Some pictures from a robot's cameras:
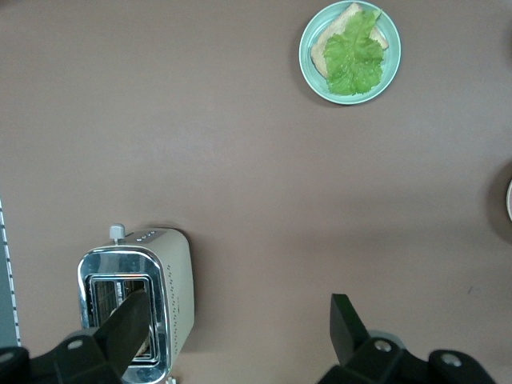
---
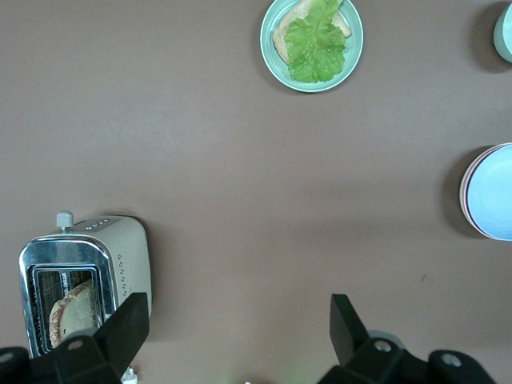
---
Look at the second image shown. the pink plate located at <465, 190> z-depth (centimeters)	62.8
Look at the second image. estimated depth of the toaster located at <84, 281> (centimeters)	50.9
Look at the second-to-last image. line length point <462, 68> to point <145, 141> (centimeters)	67.1
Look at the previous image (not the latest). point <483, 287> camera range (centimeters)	65.6
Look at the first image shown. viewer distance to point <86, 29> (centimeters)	65.2
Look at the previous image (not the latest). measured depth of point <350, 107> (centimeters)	63.6
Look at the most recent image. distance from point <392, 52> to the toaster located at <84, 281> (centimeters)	70.8
